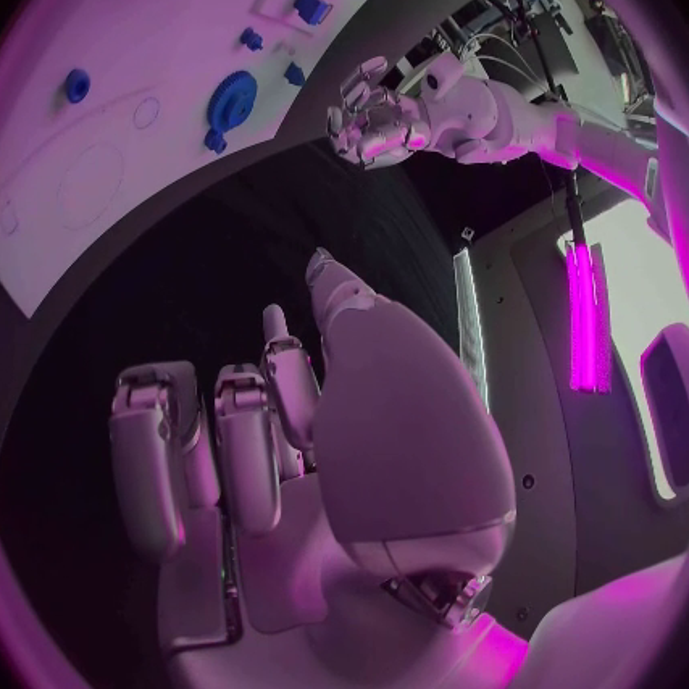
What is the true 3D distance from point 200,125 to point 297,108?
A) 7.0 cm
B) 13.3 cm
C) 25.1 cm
C)
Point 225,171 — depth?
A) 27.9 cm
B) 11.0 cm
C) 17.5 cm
A)
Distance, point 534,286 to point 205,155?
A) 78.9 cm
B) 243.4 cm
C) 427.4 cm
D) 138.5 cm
B)
